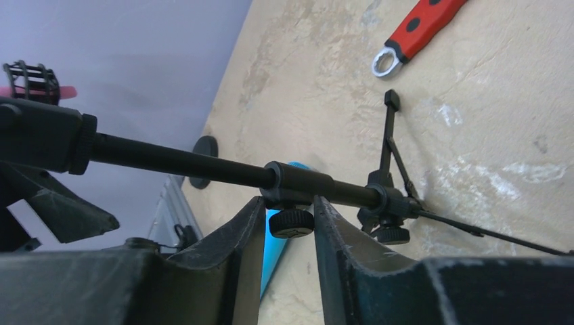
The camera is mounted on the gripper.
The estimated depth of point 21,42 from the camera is 50 cm.
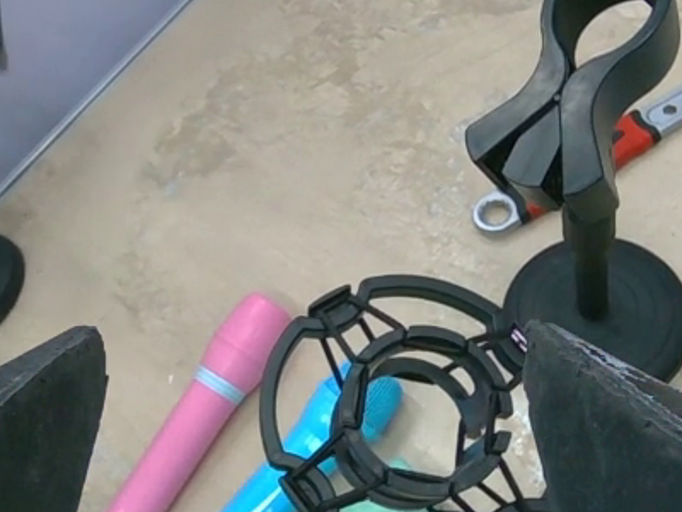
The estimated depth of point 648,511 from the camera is 9 cm.
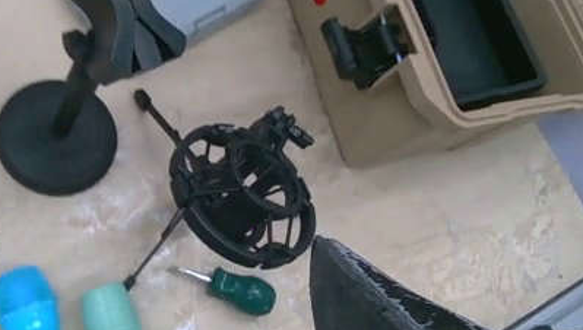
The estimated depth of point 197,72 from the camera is 64 cm.
